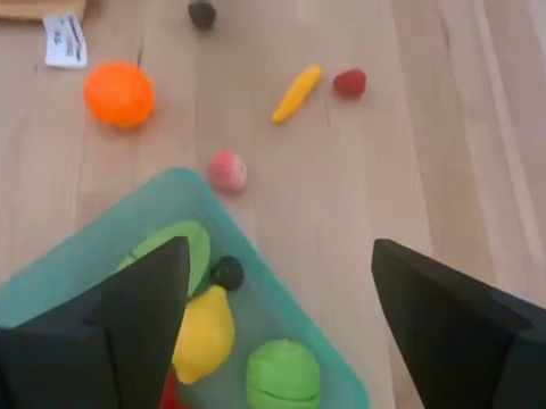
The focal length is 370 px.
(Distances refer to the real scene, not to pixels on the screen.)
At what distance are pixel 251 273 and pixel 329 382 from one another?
92 mm

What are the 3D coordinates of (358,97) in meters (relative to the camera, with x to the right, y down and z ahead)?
(0.075, -0.095, 0.330)

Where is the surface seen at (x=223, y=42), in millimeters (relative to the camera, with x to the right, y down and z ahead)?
(-45, -147, 327)

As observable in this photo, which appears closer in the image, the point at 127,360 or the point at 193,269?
the point at 127,360

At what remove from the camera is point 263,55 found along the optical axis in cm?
32.9

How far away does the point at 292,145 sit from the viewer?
310 millimetres

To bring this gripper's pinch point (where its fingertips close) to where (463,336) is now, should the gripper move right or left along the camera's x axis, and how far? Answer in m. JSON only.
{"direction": "right", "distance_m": 0.034}

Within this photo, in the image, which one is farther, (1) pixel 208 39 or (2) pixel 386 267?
(1) pixel 208 39

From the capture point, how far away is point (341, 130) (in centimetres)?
32.0

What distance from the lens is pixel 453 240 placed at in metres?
0.303

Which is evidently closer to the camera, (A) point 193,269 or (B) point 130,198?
(A) point 193,269

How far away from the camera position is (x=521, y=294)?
0.970 ft

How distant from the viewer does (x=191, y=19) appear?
321 millimetres

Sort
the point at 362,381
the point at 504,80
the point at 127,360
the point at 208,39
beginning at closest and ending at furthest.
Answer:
the point at 127,360, the point at 362,381, the point at 208,39, the point at 504,80

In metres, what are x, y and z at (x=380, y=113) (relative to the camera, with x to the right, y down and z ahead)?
(0.094, -0.081, 0.328)

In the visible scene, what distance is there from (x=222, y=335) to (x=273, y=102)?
0.196 m

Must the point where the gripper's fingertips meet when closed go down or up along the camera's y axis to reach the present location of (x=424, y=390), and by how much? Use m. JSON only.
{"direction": "down", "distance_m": 0.024}

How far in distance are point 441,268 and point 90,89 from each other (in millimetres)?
272

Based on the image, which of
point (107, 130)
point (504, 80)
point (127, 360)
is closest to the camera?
point (127, 360)

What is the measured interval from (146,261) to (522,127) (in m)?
0.370

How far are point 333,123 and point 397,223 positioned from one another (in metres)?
0.099

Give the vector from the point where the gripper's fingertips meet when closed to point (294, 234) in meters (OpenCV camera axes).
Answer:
(0.013, 0.006, 0.179)

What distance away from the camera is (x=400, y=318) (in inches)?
3.67

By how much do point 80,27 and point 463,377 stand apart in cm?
36.1

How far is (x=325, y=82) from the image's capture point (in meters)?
0.330

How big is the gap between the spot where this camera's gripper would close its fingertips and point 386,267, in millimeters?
29

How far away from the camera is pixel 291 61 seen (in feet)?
1.087
